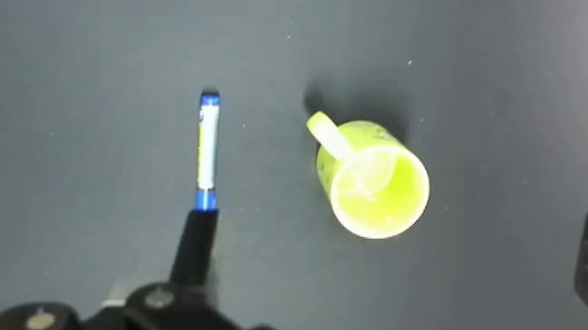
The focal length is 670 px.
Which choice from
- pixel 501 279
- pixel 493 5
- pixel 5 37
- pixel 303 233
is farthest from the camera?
pixel 501 279

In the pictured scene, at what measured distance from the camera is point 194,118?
64.0cm

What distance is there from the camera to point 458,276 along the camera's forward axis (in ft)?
2.406

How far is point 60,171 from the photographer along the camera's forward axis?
2.098 ft

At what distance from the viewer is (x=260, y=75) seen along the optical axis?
0.635m

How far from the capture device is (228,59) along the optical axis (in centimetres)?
62.6

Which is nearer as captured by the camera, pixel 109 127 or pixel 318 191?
pixel 109 127

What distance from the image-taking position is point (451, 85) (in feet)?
2.175

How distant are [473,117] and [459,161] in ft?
0.155

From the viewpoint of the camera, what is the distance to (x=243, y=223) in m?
0.681

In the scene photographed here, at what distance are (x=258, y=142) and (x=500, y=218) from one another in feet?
0.899

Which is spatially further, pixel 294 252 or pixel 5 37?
pixel 294 252

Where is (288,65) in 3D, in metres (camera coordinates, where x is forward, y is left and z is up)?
(0.635, 0.005, 0.095)

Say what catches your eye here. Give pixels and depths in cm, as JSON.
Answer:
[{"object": "marker", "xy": [207, 145], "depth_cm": 63.3}]

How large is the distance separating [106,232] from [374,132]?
0.928ft

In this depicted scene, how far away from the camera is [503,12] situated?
64.6cm

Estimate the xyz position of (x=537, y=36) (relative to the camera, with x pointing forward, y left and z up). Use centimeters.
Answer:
(65.8, -23.8, 12.6)

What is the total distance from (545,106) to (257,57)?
0.298 m
